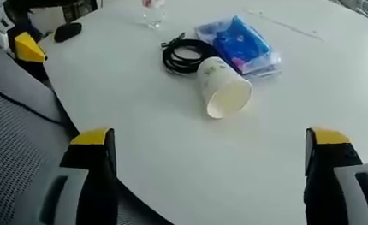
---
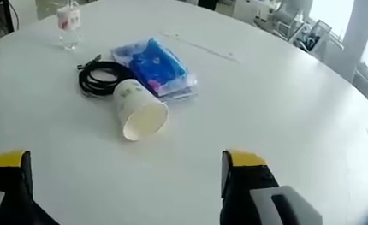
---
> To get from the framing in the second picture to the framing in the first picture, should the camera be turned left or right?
Left.
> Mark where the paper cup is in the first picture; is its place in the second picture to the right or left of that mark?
Left.
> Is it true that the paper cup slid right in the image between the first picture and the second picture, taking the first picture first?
No.
